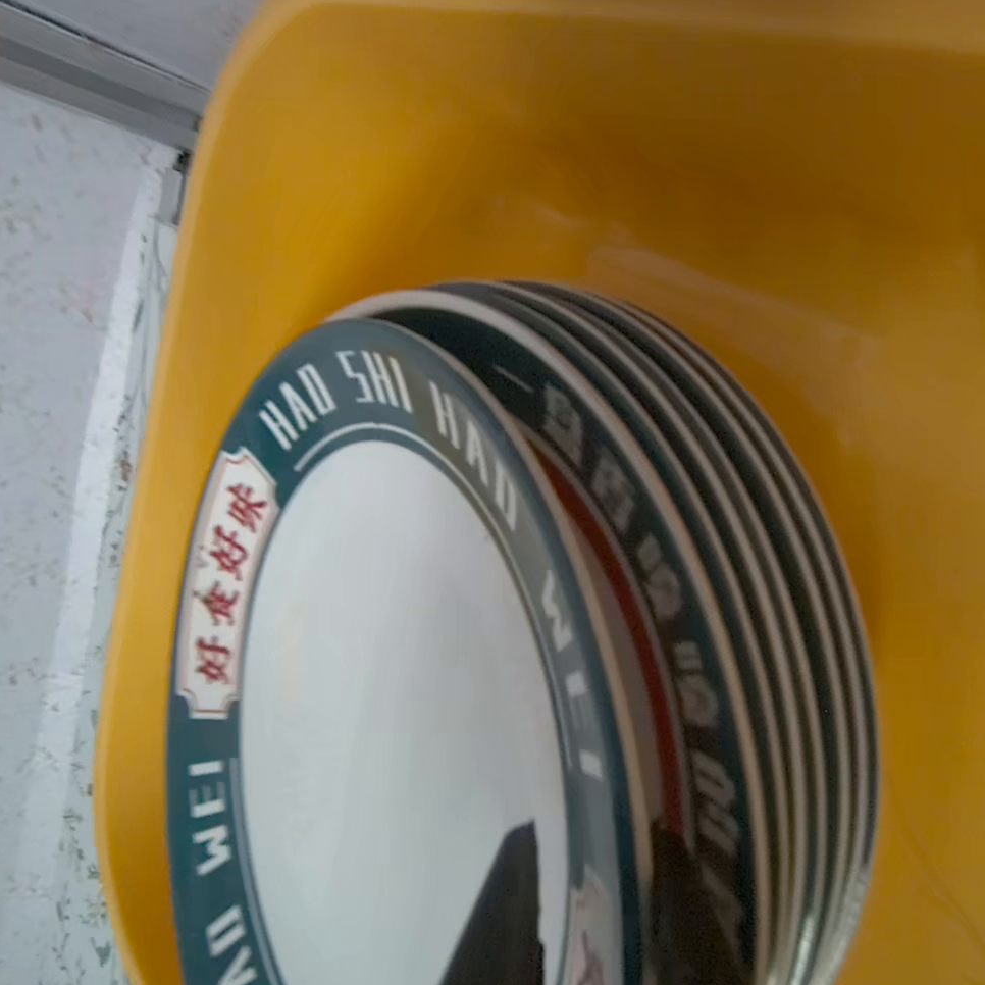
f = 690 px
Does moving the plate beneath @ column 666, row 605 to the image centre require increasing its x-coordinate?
no
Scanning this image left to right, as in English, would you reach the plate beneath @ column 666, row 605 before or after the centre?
after
